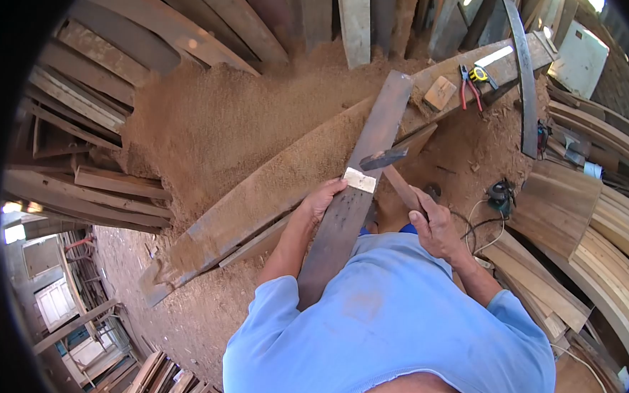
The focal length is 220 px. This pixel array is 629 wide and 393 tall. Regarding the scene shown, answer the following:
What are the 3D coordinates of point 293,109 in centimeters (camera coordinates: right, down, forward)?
(-10.6, -41.9, 100.7)

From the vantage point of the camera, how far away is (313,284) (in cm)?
44.8

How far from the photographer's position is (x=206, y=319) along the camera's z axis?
1.75m

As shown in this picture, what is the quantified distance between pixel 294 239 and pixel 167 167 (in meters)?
0.94

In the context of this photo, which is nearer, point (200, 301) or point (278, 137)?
point (278, 137)

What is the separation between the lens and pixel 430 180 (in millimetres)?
1211

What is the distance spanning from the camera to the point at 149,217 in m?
1.38

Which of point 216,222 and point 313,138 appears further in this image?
point 216,222

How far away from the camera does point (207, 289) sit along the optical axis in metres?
1.71

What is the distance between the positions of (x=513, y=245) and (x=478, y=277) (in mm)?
1059

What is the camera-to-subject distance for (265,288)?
15.36 inches

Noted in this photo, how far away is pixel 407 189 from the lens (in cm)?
35.5

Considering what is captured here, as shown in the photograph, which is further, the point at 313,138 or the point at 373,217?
the point at 373,217

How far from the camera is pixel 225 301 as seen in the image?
1.67 m

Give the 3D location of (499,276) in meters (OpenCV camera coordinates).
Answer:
(1.293, 0.551, 1.066)

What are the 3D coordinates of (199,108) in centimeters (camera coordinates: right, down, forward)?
(-54.0, -40.8, 86.3)

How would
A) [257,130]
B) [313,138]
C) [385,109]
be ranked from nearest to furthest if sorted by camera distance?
1. [385,109]
2. [313,138]
3. [257,130]

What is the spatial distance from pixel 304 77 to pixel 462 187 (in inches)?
44.42

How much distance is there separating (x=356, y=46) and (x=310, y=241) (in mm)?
931

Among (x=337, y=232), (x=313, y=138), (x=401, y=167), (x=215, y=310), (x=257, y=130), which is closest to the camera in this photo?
(x=337, y=232)

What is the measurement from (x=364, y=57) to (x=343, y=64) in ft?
0.38

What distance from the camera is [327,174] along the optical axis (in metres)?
0.71

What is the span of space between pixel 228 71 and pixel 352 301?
3.405ft
